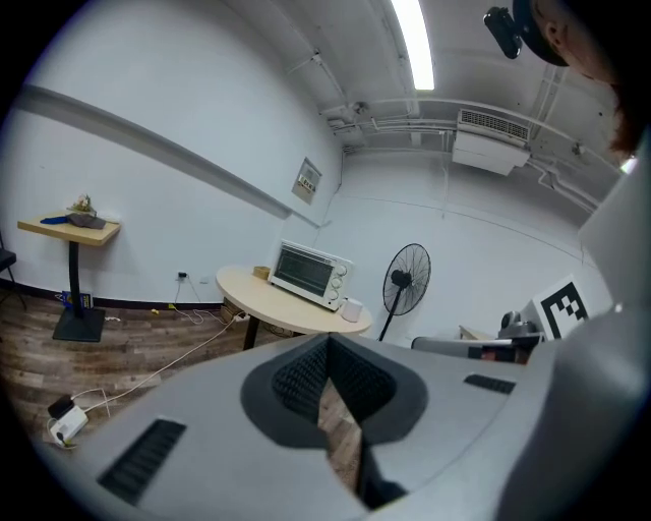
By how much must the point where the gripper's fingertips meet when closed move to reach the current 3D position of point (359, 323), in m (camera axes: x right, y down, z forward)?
(0.142, 0.235, 0.555)

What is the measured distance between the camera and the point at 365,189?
219.4 centimetres

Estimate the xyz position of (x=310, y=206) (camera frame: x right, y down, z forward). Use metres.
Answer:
(-0.224, -0.760, 2.070)

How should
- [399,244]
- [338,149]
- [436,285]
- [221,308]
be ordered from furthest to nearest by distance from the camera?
1. [338,149]
2. [399,244]
3. [436,285]
4. [221,308]

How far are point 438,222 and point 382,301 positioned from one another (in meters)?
1.253

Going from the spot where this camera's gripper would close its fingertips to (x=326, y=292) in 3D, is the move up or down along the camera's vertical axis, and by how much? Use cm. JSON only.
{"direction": "down", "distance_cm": 9.8}

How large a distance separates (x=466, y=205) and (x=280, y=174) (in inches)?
92.03

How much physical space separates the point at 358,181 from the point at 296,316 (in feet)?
7.721

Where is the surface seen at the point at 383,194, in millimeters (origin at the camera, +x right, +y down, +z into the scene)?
(831, -953, 2057)

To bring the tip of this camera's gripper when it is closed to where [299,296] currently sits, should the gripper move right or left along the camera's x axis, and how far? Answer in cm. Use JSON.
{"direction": "left", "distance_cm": 15.1}

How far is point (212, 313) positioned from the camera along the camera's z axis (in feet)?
4.245

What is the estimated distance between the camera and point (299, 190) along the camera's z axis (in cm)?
183.0

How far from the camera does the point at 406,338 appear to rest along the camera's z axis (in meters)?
1.628

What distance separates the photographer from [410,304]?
1.454 m

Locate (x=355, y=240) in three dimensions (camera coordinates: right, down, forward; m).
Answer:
(0.408, -0.279, 2.145)

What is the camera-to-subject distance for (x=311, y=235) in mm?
2333

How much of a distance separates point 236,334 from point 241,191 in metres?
1.360

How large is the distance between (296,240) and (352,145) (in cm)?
184.9

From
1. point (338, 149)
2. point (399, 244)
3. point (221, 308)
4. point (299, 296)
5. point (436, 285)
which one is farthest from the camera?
point (338, 149)

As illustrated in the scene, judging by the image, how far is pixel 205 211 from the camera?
1.118 metres

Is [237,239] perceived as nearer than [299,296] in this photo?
No

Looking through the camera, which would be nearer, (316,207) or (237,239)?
(237,239)

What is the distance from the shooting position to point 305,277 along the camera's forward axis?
74.8 cm

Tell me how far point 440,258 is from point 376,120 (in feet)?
6.445

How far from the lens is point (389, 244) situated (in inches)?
76.08

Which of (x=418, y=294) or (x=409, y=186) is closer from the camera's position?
(x=418, y=294)

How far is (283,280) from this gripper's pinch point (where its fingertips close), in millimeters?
712
